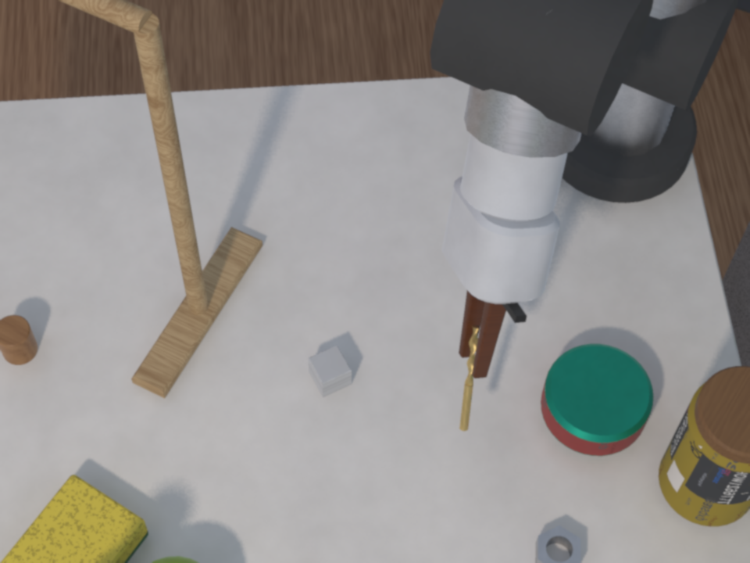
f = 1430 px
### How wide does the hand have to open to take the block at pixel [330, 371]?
30 mm

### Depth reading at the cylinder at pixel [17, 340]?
1128 mm

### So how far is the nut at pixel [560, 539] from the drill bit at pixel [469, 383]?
143 mm

